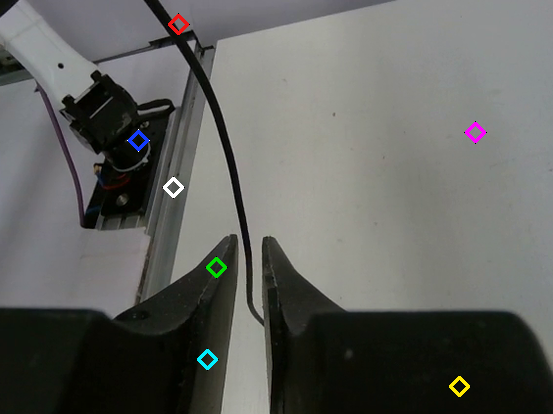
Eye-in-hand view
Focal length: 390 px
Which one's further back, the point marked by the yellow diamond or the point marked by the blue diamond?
The point marked by the blue diamond is farther.
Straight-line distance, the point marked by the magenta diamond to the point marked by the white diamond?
Around 409 mm.
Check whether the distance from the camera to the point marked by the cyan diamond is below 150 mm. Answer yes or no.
Yes.
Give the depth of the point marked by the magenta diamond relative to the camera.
I'd say 470 mm.
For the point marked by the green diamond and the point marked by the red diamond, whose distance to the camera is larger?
The point marked by the red diamond, it's more distant.
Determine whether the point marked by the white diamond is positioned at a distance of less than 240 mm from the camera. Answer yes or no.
No.
